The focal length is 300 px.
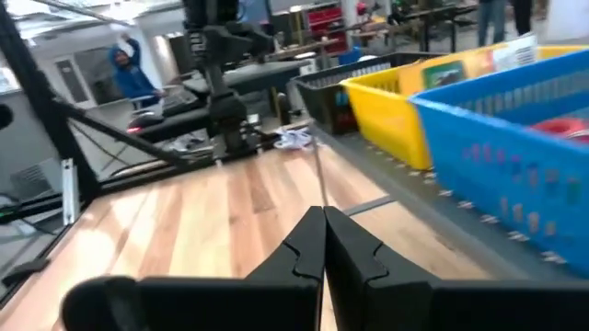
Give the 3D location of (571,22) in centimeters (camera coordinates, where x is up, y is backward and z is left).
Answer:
(202.0, -414.5, -385.7)

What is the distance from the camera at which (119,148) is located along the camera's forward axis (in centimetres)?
84.8

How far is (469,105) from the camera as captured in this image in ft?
0.593

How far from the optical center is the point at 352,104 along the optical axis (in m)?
0.297

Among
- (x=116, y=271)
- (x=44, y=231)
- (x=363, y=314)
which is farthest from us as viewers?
(x=44, y=231)

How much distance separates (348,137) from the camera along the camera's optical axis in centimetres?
30.2

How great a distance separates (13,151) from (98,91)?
7.299ft

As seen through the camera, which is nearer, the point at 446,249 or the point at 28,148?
the point at 446,249

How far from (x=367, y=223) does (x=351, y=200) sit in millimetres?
67

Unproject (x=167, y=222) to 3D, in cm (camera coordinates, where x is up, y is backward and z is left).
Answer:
(-10.1, -53.4, 23.1)

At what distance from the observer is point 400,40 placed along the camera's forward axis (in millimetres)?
4960

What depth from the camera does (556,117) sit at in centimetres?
19.5

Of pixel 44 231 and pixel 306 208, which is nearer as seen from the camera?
pixel 306 208

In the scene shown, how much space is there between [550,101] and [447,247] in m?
0.210

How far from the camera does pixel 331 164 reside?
622 mm

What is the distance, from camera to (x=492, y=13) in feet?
12.979

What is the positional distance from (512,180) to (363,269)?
0.102 metres
